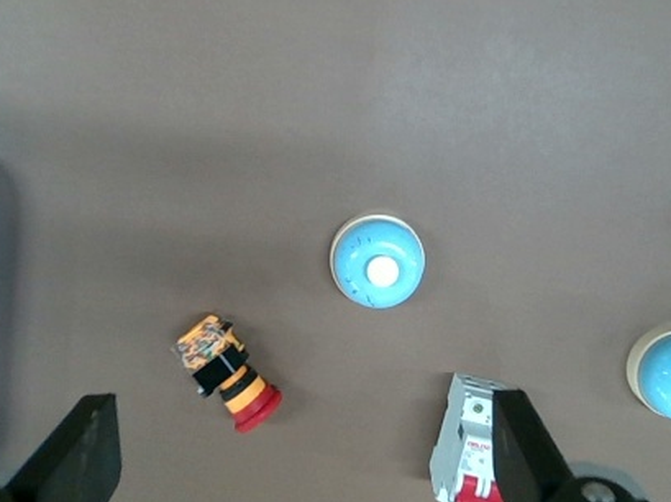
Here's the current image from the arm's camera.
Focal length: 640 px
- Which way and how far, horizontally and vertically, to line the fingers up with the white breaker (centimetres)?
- Right: 8.4 centimeters, down: 14.3 centimeters
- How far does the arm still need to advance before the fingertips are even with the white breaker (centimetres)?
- 21.0 centimeters
